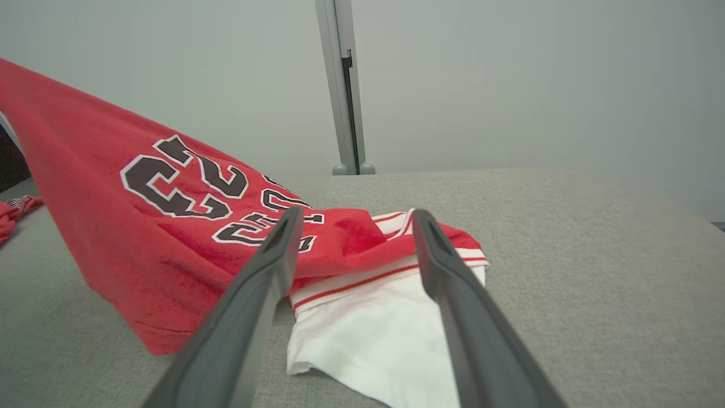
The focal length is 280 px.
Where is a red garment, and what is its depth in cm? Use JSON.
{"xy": [165, 210], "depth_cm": 19.6}
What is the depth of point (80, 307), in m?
0.232
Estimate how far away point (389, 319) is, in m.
0.192
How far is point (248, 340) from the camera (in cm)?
6.2
